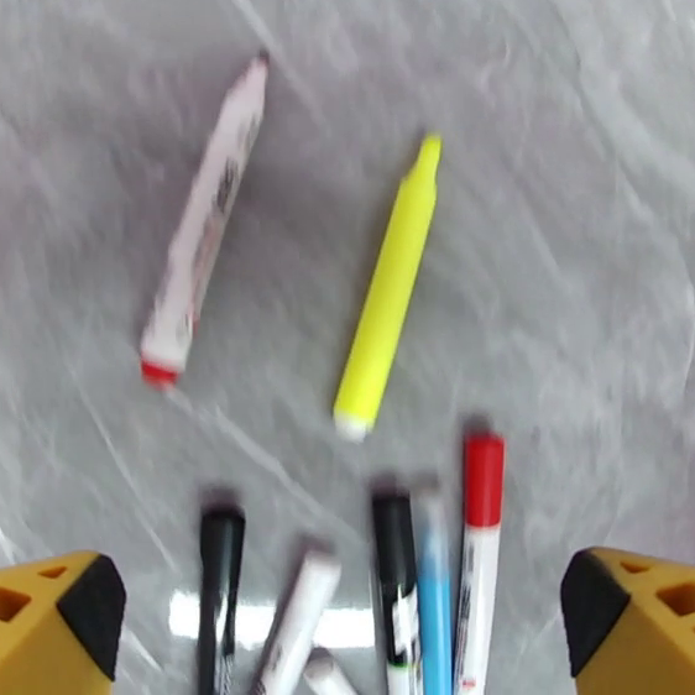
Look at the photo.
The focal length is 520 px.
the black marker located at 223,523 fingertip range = 9.6 cm.
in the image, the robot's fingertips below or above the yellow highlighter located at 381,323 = Below.
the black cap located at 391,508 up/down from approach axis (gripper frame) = Down: 6.1 cm.
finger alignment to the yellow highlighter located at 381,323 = Right: 1.0 cm / up: 0.1 cm.
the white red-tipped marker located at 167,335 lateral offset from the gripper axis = Left: 6.3 cm.
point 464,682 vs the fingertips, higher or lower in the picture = Lower.
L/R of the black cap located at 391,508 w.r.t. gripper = Right.
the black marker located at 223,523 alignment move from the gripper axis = Left: 4.7 cm / down: 5.5 cm.
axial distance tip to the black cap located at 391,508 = 7.9 cm.
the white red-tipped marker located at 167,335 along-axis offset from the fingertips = 9.0 cm.
